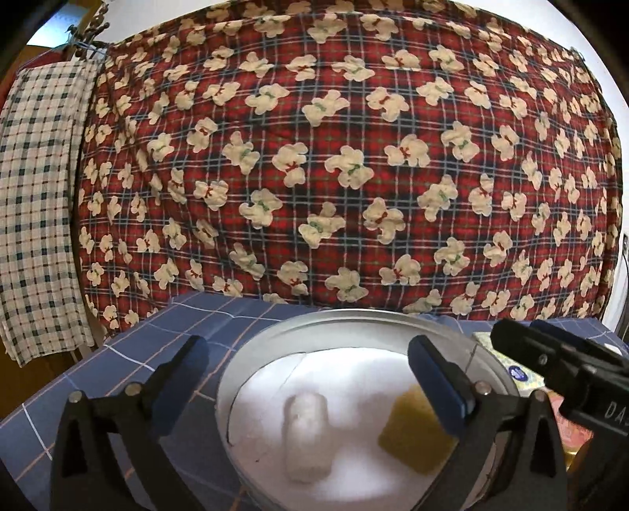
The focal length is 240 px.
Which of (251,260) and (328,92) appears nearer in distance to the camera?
(328,92)

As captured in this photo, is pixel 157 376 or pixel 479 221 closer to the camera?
pixel 157 376

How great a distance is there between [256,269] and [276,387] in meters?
0.261

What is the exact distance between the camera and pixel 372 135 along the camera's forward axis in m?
0.335

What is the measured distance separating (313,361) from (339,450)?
0.135 meters

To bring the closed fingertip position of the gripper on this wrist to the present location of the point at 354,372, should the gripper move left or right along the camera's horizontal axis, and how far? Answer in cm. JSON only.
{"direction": "right", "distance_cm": 5.6}

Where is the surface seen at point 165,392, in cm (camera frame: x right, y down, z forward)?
(-5.1, 4.4, 6.7)

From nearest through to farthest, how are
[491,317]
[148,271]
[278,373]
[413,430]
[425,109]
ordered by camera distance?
[413,430], [278,373], [425,109], [491,317], [148,271]

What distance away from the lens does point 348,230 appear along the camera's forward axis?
1.279ft

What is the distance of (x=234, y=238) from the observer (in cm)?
42.9

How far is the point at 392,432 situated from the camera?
0.534ft

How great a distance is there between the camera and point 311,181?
14.58 inches

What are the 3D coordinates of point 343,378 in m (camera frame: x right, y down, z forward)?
(0.042, 0.127, 0.258)

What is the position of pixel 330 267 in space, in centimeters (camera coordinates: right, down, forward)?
(4.0, -0.3, 41.6)

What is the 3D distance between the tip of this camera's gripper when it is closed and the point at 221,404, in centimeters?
8.9

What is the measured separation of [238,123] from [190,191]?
15.8 cm

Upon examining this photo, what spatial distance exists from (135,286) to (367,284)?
23.19 inches

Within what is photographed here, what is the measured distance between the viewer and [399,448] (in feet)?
0.482

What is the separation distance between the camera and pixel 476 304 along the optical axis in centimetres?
40.3

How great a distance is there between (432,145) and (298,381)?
1.316 feet

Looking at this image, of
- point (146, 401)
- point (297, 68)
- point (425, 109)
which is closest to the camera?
point (146, 401)

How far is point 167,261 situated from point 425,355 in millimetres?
581

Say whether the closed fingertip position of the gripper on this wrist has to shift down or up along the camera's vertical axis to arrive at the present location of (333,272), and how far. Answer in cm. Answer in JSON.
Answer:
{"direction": "up", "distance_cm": 3.0}

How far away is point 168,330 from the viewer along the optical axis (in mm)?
324

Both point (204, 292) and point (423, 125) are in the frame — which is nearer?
point (423, 125)

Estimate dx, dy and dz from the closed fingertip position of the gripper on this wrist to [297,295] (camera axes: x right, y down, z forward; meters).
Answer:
(-0.019, 0.016, 0.327)

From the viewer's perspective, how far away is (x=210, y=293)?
0.492 meters
